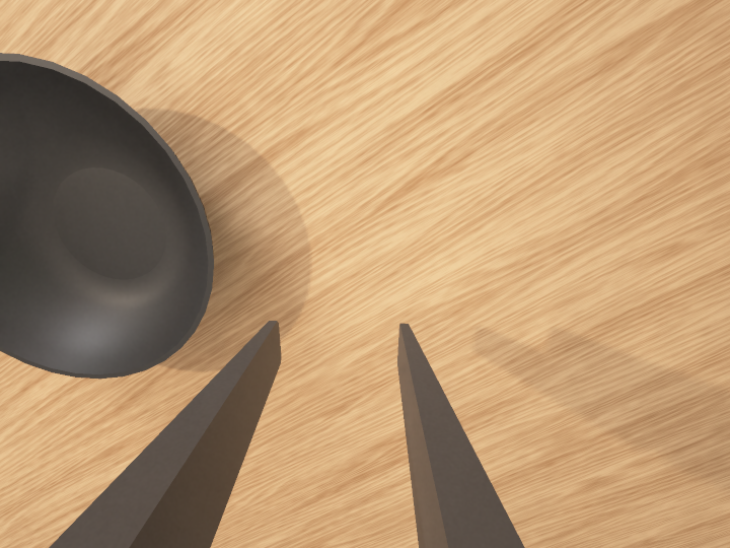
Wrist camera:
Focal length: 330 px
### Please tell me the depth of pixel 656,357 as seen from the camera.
23.2 centimetres

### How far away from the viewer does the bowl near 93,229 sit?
21.1 centimetres

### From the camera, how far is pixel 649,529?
28.4 centimetres

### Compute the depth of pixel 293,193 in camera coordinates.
20.4 centimetres

